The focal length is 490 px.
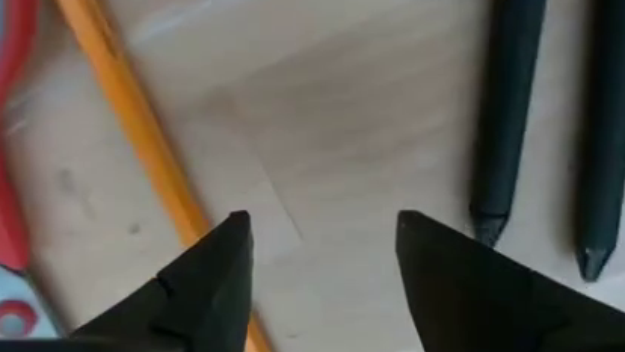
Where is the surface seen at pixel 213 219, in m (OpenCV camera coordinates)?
(-0.024, 0.010, 0.118)

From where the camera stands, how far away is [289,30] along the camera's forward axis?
0.329 feet

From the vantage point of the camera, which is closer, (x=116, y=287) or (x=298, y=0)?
(x=298, y=0)

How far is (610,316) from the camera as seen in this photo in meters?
0.065

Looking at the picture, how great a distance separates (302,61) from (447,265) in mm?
50

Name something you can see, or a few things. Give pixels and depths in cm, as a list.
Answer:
- orange pencil [133,109]: 10.1 cm

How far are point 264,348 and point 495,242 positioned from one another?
0.067 metres

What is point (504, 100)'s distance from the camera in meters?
0.108

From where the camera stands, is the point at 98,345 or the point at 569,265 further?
the point at 569,265

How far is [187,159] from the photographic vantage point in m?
0.110

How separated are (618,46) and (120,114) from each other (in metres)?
0.106

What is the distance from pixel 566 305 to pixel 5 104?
10.7 cm

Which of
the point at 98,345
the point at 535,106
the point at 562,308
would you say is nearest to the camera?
the point at 98,345

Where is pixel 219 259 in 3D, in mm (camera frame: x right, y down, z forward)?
(-16, 14, 82)

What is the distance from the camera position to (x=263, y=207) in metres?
0.118

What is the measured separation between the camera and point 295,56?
0.338 feet

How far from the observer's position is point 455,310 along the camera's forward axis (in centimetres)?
8.2

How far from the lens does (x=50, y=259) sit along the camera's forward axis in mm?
117
